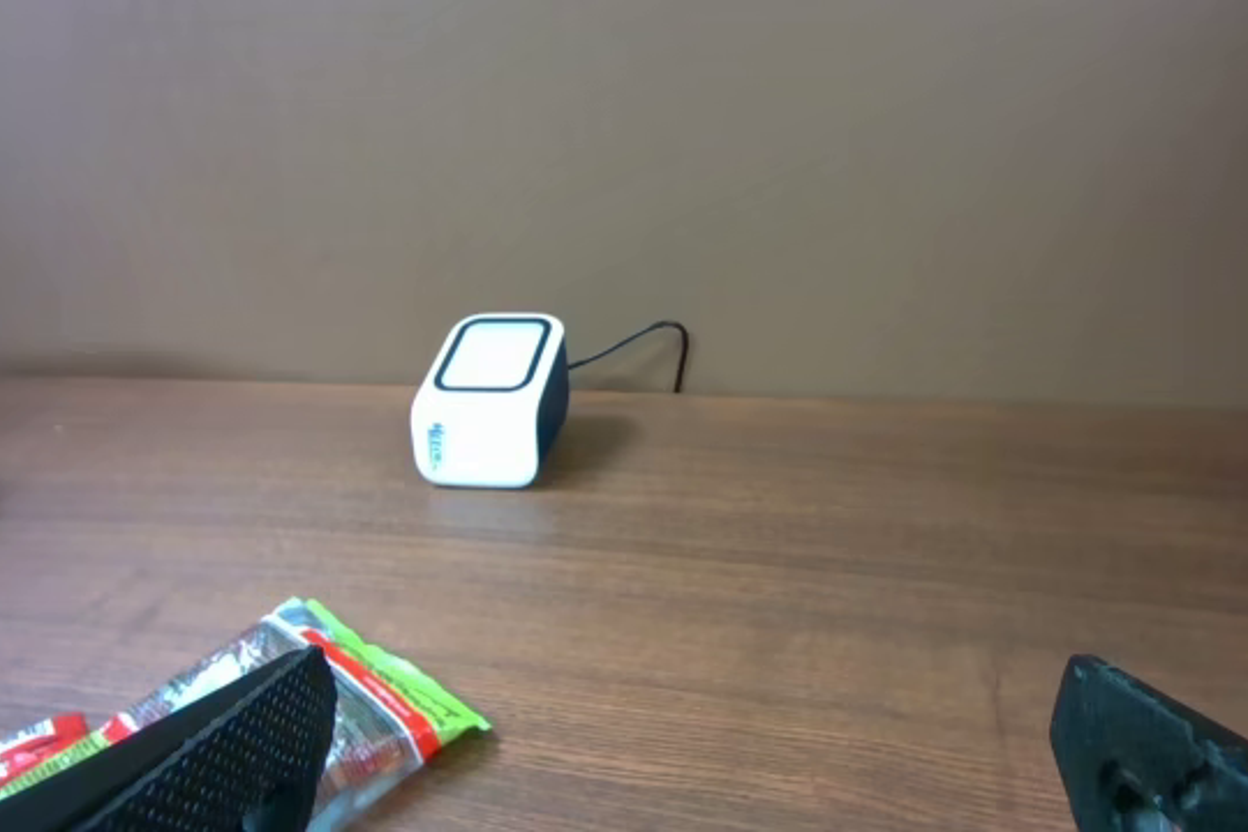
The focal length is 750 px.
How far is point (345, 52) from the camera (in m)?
0.573
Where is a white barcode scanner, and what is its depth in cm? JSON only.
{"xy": [493, 396], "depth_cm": 50.1}
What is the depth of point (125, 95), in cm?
62.0
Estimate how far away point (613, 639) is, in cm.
37.4
